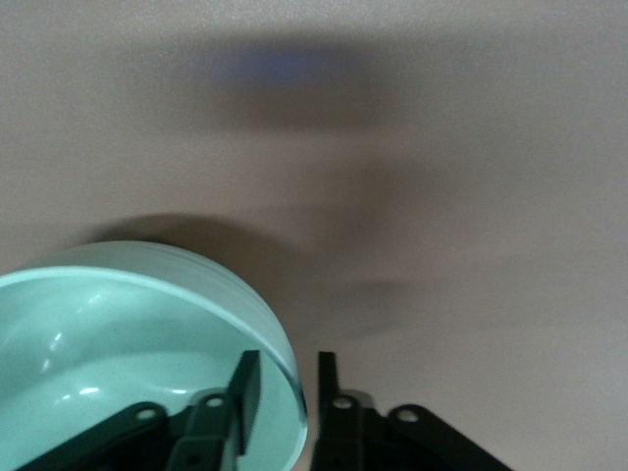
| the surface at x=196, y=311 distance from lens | 171 mm |
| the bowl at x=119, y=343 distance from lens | 174 mm |
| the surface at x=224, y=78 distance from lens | 135 mm |
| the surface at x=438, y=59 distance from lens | 133 mm |
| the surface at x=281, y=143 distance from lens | 146 mm |
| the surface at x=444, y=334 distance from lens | 193 mm |
